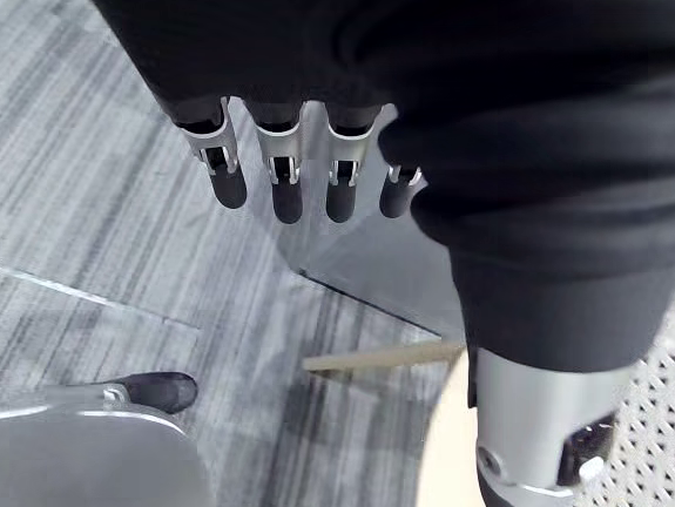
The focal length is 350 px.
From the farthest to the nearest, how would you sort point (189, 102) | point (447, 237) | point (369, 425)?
1. point (369, 425)
2. point (189, 102)
3. point (447, 237)

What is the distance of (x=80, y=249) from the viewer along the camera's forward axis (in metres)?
0.580

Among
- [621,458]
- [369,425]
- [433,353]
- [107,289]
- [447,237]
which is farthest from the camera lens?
[369,425]

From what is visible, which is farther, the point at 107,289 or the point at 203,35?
the point at 107,289

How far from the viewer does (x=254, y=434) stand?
59.6 cm

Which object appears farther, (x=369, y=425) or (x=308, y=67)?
(x=369, y=425)

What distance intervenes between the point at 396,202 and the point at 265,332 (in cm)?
54.6

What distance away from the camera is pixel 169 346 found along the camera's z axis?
585 mm

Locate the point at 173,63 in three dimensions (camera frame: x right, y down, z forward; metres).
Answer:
(-0.034, -0.040, 0.078)

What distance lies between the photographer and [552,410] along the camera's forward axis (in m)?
0.061

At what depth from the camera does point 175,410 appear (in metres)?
0.560

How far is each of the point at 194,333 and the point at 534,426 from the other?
618 millimetres

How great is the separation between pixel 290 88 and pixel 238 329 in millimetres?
605

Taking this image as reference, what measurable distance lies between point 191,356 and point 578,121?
0.641 meters

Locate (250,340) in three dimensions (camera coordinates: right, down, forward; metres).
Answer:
(-0.155, 0.157, 0.640)

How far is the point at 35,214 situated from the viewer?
0.572 metres

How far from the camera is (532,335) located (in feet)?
0.188

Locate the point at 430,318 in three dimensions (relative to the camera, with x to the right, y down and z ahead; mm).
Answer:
(214, 150, 802)

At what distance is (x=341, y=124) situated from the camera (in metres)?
0.131

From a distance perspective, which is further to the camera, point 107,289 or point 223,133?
point 107,289

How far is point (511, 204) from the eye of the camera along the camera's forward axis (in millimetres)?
50

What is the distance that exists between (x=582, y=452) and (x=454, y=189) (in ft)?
0.182

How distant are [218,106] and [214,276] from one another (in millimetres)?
569
